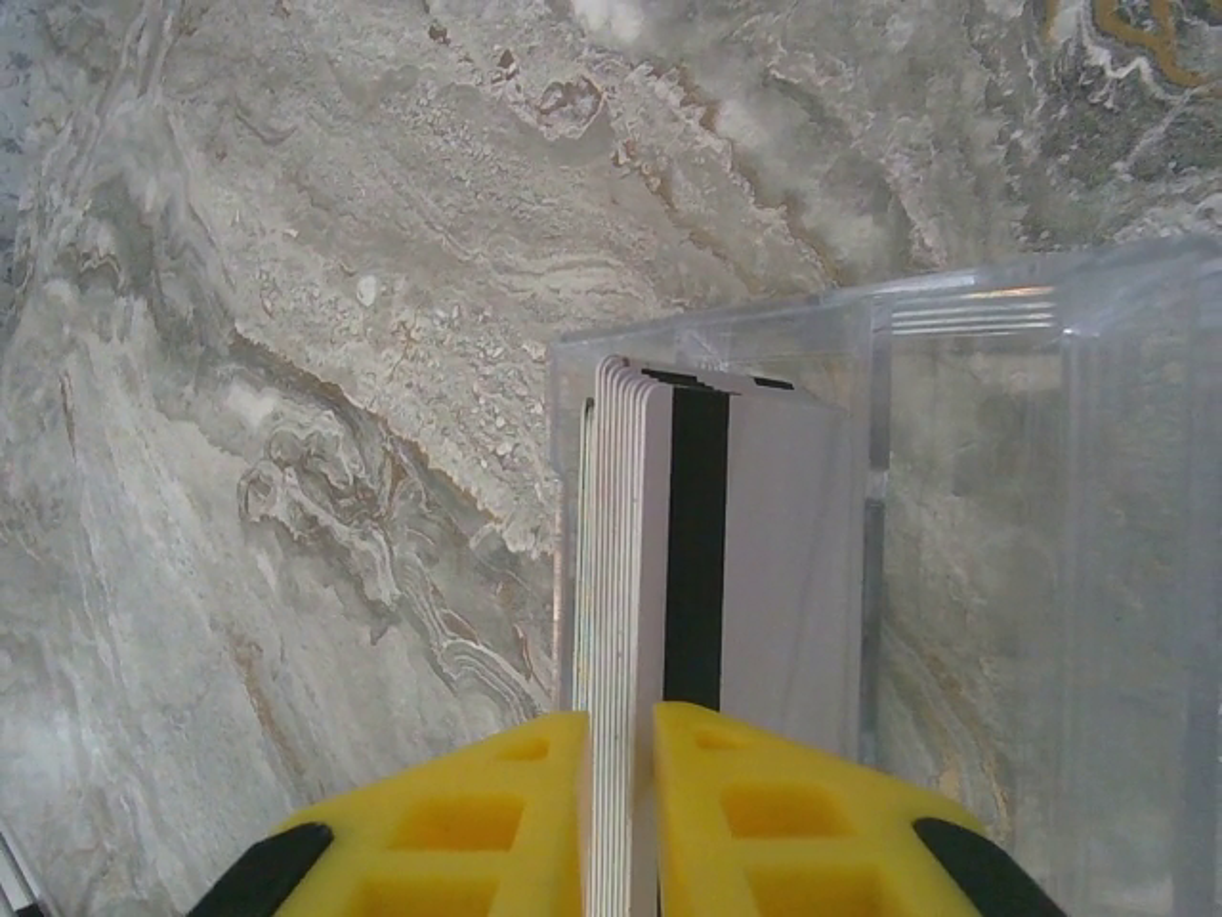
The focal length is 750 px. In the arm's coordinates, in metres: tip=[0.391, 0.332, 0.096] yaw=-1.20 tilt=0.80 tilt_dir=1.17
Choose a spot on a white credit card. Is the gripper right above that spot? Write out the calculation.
White credit card: at (718, 539)
Where the gripper would land: (634, 736)
Offset right in the image ≈ 0.006 m
Offset up in the image ≈ 0.024 m
Image right, in the arm's axes = (cos(yaw), sin(yaw)) = (cos(-1.20), sin(-1.20)) = (0.362, -0.932)
Image up, in the arm's axes = (-sin(yaw), cos(yaw)) = (0.932, 0.362)
Move = offset right × image right + offset up × image up = 0.006 × (0.362, -0.932) + 0.024 × (0.932, 0.362) = (0.025, 0.003) m
New position = tip + move = (0.391, 0.332) + (0.025, 0.003) = (0.416, 0.335) m
Distance to move = √(0.025² + 0.003²) = 0.025 m
Lined up (within 0.02 m)? 0.025 ≥ 0.02, so no
